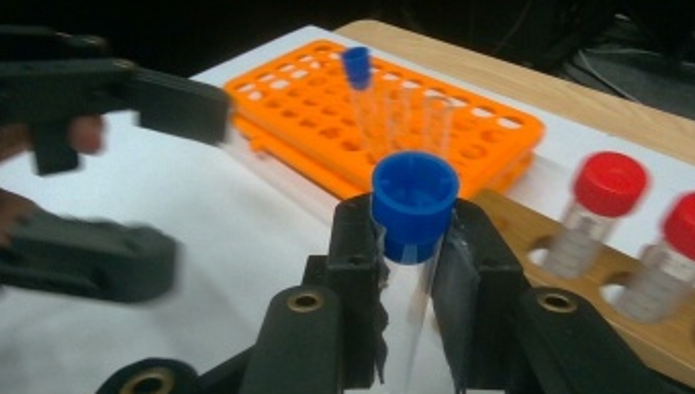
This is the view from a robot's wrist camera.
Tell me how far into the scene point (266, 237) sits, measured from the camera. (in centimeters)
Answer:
31.6 cm
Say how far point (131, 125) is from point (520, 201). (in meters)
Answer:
0.375 m
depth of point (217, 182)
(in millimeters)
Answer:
370 mm
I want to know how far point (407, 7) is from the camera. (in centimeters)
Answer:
157.4 cm
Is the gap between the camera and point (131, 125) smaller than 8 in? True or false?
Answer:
false
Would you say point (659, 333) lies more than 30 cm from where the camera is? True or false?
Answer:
false
